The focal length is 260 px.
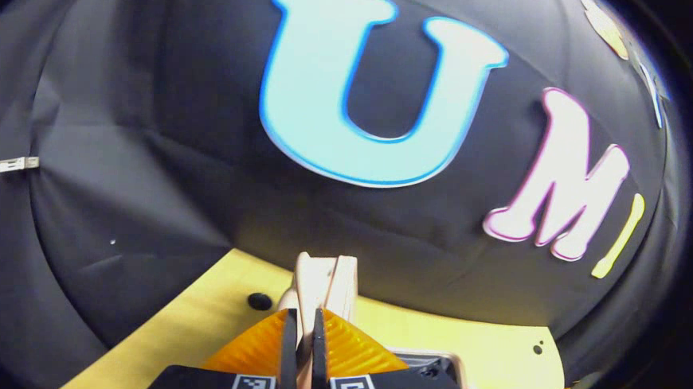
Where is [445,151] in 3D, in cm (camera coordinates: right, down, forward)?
(15.2, -7.2, 36.1)

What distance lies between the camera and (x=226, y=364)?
0.224ft

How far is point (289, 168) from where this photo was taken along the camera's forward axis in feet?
1.38

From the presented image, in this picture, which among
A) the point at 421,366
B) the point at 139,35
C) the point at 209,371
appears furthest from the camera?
the point at 421,366

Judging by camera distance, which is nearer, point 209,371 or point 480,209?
point 209,371

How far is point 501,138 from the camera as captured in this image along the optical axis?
0.34 metres

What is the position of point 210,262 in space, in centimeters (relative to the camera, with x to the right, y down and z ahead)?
(-34.9, 20.5, 57.7)

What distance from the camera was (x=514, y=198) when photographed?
378 millimetres

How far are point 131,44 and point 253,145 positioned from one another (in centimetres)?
36.0

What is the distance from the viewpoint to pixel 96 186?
313 mm

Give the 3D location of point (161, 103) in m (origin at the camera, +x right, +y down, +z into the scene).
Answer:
(-0.351, -0.205, 0.368)

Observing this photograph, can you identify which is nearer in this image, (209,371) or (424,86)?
(209,371)

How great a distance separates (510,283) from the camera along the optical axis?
0.48 meters

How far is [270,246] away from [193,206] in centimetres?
20.2

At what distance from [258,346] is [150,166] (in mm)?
517

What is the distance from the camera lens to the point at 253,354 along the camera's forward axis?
0.08 m

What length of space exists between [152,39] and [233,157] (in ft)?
1.06

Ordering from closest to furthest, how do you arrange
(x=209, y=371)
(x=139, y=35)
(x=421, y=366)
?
(x=209, y=371) < (x=139, y=35) < (x=421, y=366)

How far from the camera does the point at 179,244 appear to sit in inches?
20.16

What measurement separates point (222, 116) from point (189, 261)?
17.18 inches

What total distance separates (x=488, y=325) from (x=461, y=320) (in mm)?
113

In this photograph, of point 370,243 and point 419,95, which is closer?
point 419,95

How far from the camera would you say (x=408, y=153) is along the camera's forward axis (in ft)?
1.21
